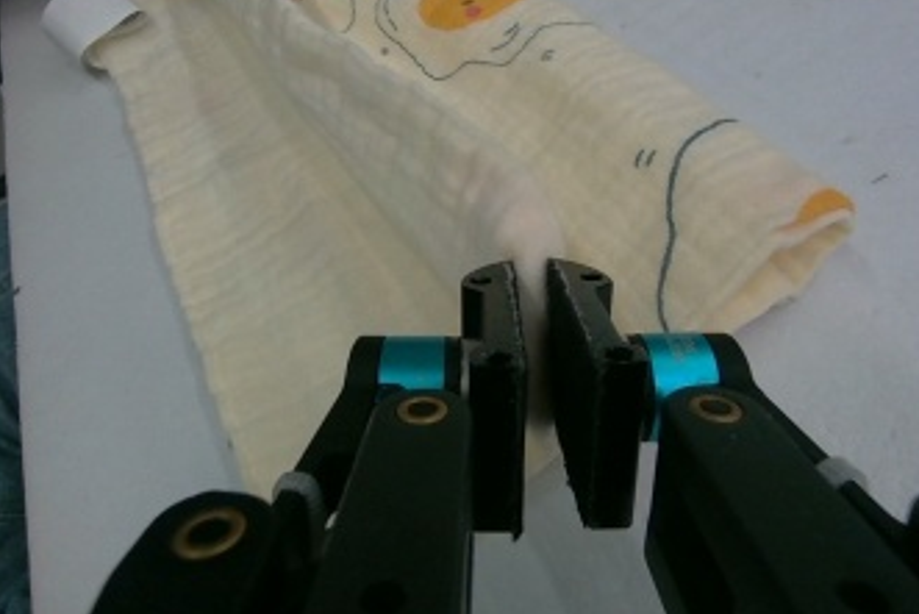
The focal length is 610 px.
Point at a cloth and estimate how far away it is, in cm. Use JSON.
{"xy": [401, 131], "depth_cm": 16.7}
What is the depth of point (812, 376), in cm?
12.5
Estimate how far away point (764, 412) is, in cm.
6.8
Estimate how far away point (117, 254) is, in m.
0.192
